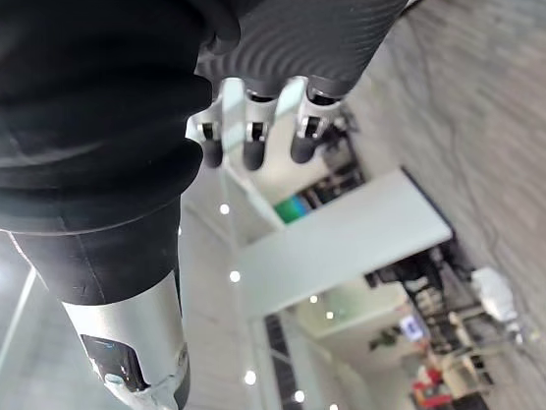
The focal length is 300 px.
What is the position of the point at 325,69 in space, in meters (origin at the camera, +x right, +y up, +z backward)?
(0.026, 0.068, -0.152)

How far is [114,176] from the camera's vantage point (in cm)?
6.6

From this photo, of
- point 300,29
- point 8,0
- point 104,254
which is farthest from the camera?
point 300,29

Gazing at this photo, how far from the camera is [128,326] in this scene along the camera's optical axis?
11.9 cm

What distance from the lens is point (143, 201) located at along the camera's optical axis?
0.069m

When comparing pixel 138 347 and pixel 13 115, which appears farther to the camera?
pixel 138 347

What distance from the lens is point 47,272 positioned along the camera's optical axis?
0.264 ft

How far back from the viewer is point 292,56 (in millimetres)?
133

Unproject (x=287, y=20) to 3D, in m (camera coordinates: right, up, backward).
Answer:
(0.005, 0.068, -0.112)

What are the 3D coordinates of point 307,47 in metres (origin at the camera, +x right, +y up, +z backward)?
(0.015, 0.069, -0.133)

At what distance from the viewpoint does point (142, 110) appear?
0.062 m

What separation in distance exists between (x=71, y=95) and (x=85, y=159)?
0.015 meters

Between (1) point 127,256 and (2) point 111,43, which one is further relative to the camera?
(1) point 127,256

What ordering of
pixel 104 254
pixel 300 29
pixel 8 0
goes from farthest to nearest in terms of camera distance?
pixel 300 29
pixel 104 254
pixel 8 0

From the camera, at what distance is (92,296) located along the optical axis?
9.8 cm

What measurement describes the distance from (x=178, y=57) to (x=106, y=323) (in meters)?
0.102

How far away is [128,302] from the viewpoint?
0.367ft

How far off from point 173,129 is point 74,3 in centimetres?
2.9

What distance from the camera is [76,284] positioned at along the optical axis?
0.089m

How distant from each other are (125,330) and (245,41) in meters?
0.126

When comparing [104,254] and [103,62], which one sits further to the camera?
[104,254]
